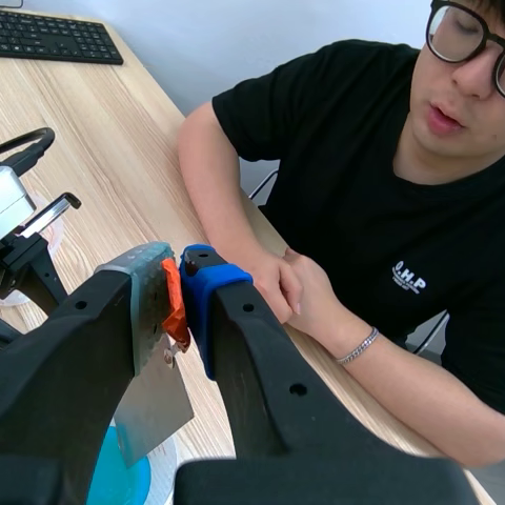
To grasp the forearm at x=208, y=158, what opening width is needed? Roughly is fine. 80 mm
Depth to the blue liquid, please. Roughly is fine. 339 mm
If you stretched a string from the blue liquid at x=118, y=484 straight to the forearm at x=208, y=158, how long would it be? Roughly is fine. 424 mm
Compute the depth of the forearm at x=208, y=158 in camera coordinates. Roughly is fine. 599 mm
